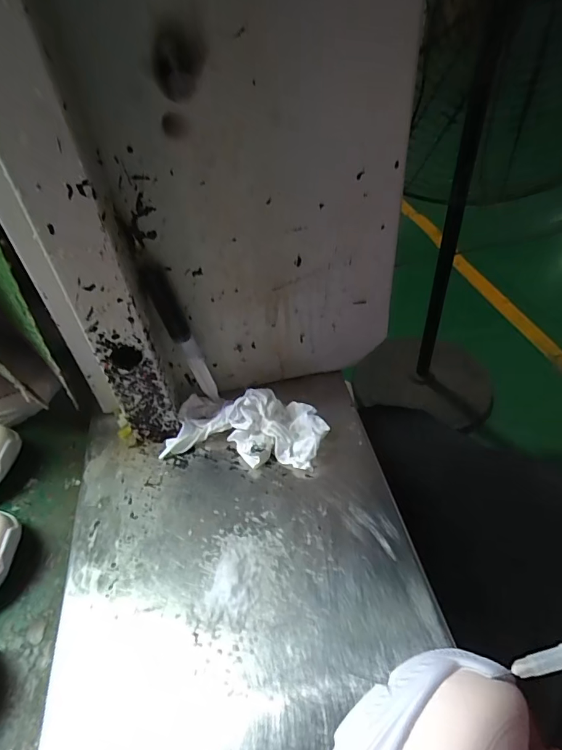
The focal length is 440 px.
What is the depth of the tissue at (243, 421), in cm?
36.2
